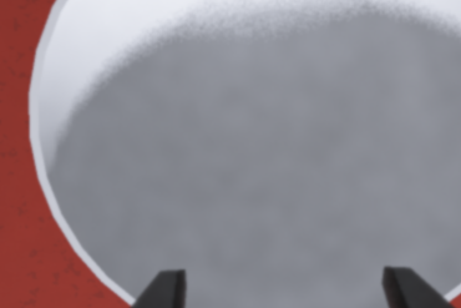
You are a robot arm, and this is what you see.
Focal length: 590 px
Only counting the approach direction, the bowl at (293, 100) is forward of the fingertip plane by 121 mm.
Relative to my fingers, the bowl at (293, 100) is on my right.
